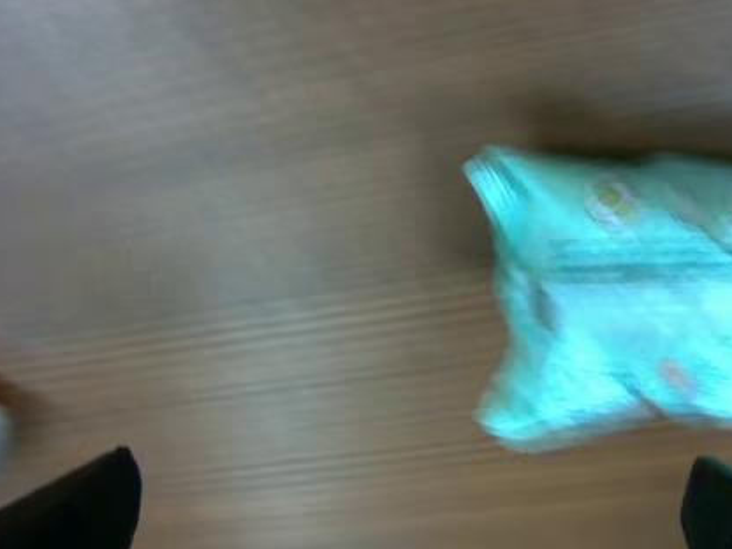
Estimate how far from the lens the spot at pixel (351, 521) is. Use metres. Return JSON. -> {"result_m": 0.250}
Say whether the spot at pixel (556, 301) sits closer to the lens than the spot at pixel (111, 474) does. Return JSON. -> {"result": false}
Find which of the spot at pixel (6, 298) and the spot at pixel (553, 292) lies farther from the camera. Return JSON. -> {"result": "spot at pixel (6, 298)"}
